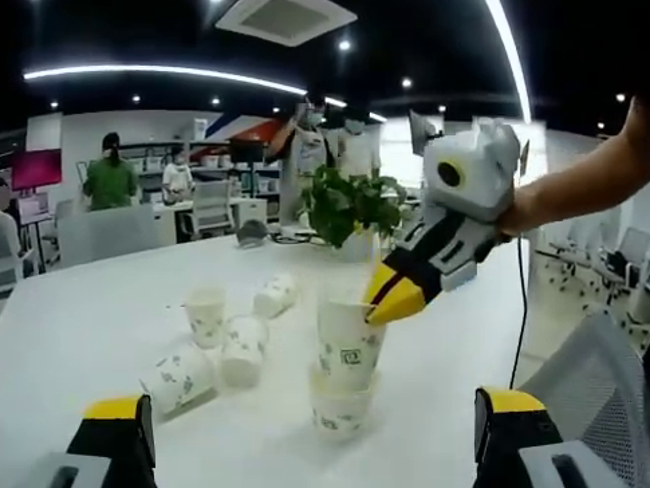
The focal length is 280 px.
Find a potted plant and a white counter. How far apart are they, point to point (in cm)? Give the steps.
Potted plant: pixel (349, 208), depth ≈ 80.5 cm
White counter: pixel (78, 331), depth ≈ 41.8 cm
Offset in the image plane ≈ 65.6 cm
Depth offset = 80.5 − 41.8 = 38.7 cm
Distance = √(offset in the image plane² + depth offset²) = √(65.6² + 38.7²) = 76.2 cm
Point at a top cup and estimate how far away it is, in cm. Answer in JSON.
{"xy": [350, 342], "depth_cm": 23.2}
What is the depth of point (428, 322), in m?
0.533
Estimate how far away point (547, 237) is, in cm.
367.4
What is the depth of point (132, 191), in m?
2.070
